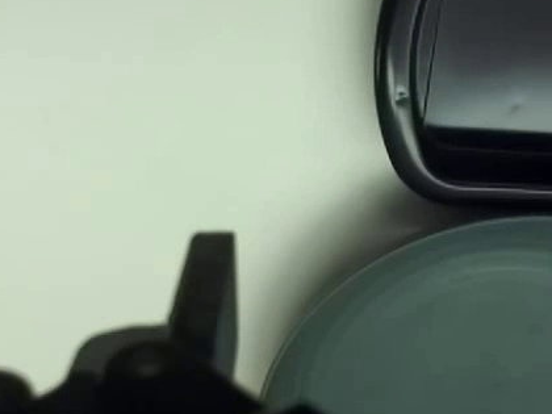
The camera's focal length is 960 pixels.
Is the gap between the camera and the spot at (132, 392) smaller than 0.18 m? yes
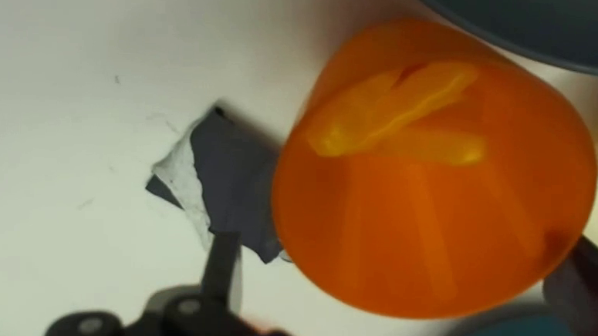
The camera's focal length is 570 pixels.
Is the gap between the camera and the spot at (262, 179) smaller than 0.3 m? yes
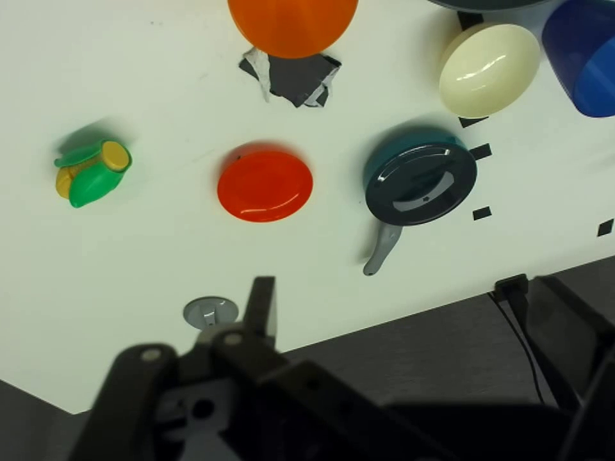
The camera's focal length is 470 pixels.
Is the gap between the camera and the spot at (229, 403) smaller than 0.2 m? yes
